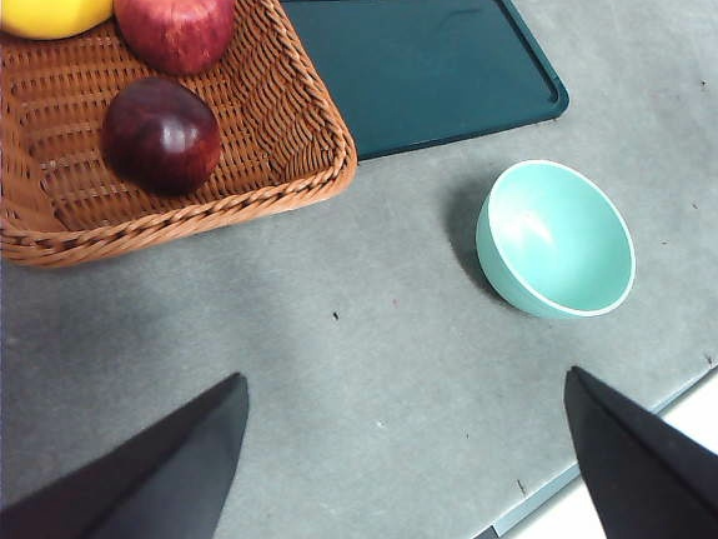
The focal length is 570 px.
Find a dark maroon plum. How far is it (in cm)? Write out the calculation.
Pixel: (160, 135)
Endpoints: (133, 183), (190, 90)
Size in pixels = √((190 − 133)² + (183 − 90)²) = 109 px
Actual size ≈ 6.1 cm
Distance = focal length × actual size / size in pixels = 570 × 6.1 / 109 = 31.9 cm
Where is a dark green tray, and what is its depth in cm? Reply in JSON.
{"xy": [418, 64], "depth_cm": 48.8}
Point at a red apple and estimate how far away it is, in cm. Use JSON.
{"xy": [172, 8], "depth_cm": 32.6}
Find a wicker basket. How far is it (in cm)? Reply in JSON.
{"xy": [294, 161], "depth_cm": 36.7}
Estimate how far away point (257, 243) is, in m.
0.362
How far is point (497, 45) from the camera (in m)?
0.542
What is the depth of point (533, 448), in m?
0.376
